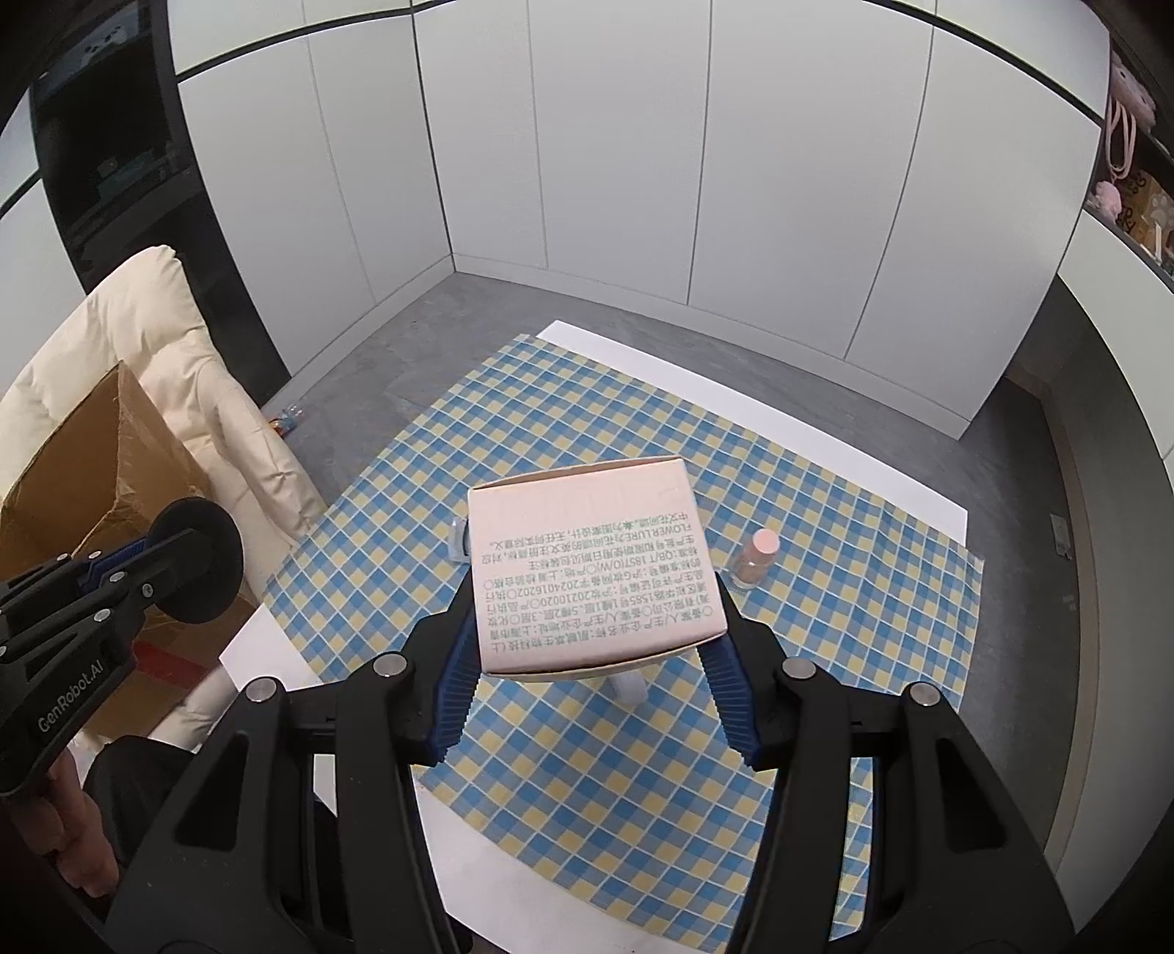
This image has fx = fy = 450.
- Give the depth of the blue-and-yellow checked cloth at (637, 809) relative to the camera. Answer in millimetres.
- That's 236 millimetres.
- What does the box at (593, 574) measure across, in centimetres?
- That'd be about 5.0 centimetres.
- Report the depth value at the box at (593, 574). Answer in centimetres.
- 9.1 centimetres, roughly.
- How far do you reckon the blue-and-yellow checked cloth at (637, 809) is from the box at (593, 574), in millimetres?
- Looks like 257 millimetres.
